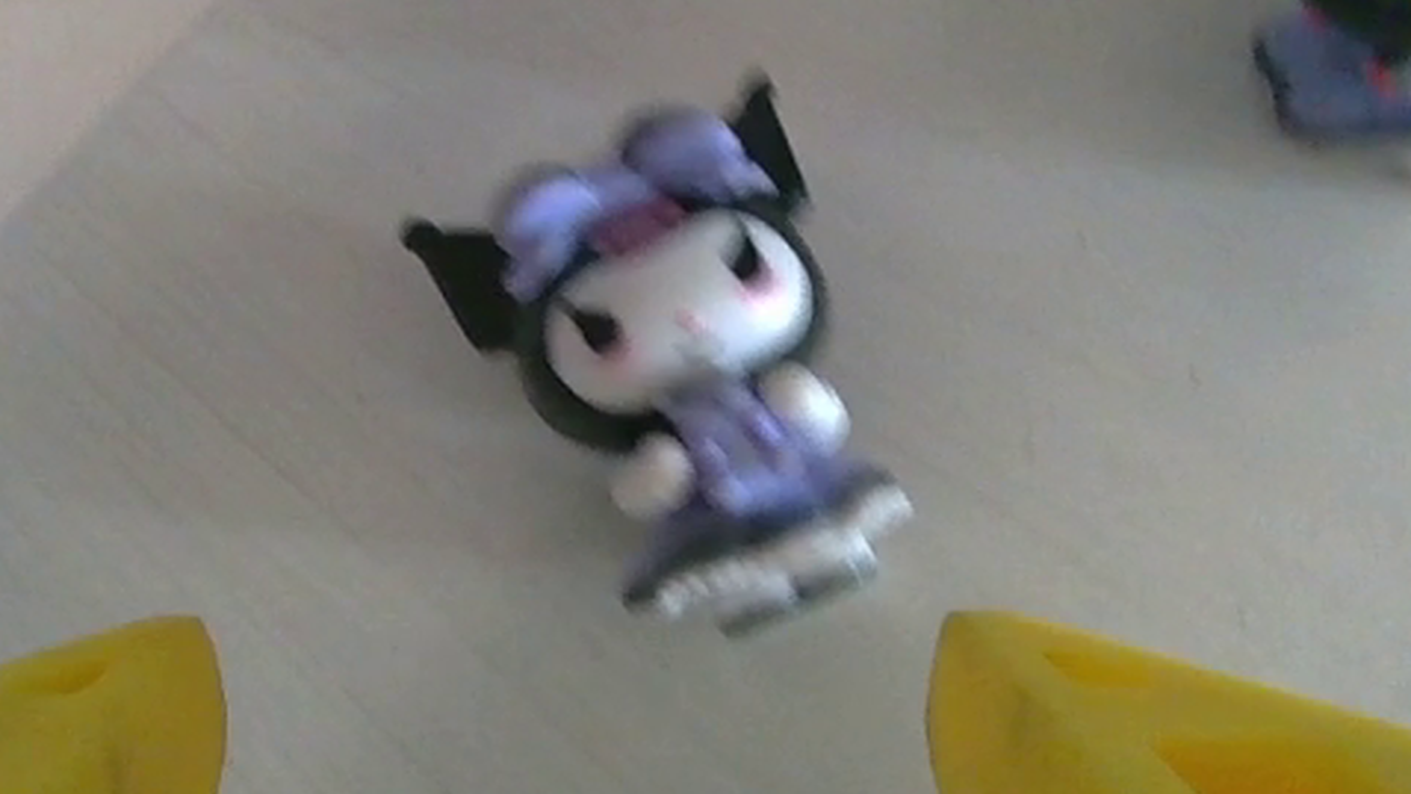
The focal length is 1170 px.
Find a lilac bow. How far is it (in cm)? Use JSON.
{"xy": [680, 154], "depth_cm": 13.7}
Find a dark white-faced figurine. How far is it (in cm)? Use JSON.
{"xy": [653, 290], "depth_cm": 12.8}
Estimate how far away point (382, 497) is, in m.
0.158
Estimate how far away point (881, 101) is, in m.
0.166
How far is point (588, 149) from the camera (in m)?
0.175
